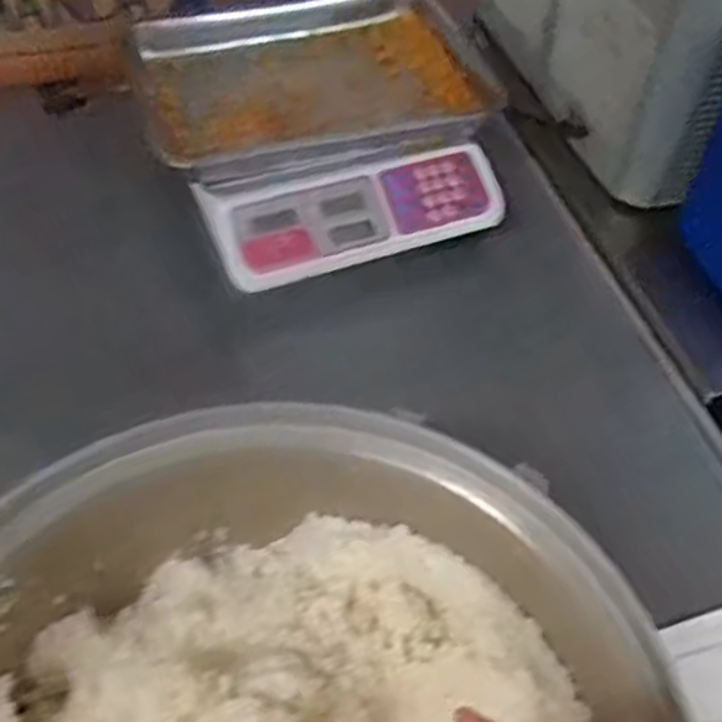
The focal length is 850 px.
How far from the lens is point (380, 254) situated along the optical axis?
93.8cm

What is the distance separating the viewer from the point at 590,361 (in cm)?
89.9

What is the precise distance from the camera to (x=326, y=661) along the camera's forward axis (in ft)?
1.886

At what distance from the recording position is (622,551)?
2.647 feet

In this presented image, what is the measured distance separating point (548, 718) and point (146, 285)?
84.1 centimetres

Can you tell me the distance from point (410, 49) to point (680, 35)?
317 mm

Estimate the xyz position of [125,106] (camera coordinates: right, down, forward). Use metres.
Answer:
(-0.316, -0.341, 1.154)

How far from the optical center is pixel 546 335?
0.921 m

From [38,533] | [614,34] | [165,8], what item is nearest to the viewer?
[38,533]

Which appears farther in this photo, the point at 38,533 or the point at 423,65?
the point at 423,65

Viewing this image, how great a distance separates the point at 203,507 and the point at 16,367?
56.7cm

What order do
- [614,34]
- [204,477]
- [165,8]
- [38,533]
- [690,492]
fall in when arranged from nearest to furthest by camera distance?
[38,533], [204,477], [690,492], [614,34], [165,8]

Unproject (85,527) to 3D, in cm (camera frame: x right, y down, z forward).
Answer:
(-19.0, 11.5, 58.4)

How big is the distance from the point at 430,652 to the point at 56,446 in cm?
67.8

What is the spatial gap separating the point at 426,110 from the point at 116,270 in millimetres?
487

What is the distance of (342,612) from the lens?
611 mm

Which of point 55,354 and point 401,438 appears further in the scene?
point 55,354

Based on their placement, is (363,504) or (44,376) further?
(44,376)

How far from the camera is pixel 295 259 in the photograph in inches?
35.64

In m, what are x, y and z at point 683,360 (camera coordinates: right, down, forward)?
(0.347, -0.001, 0.903)

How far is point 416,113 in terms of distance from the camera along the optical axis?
957mm

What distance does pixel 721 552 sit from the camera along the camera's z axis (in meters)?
0.780

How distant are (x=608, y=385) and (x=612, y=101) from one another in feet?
1.144
